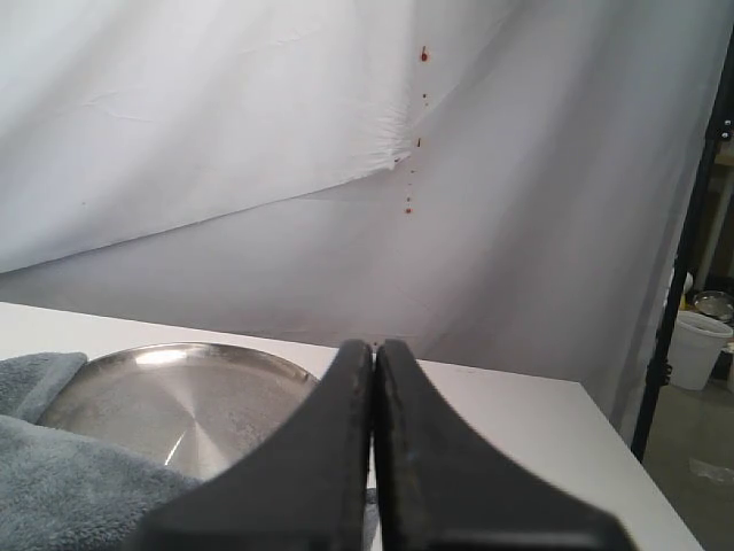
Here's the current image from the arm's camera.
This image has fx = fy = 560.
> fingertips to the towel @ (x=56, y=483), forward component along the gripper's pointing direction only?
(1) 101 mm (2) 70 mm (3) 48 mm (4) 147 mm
(4)
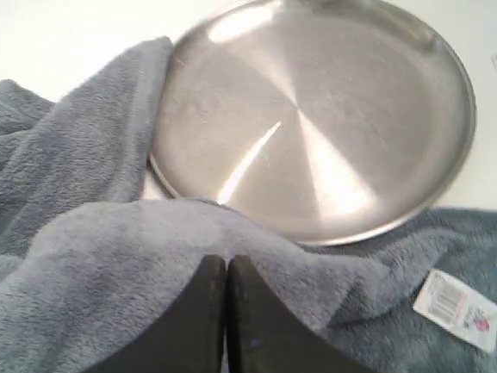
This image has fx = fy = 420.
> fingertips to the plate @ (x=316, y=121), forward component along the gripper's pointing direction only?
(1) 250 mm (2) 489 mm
(1)
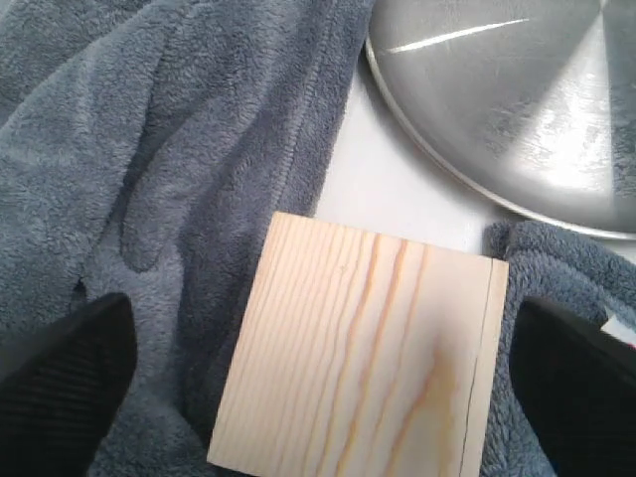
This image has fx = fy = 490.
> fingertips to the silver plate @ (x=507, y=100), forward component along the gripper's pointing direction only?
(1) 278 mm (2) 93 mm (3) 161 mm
(3)
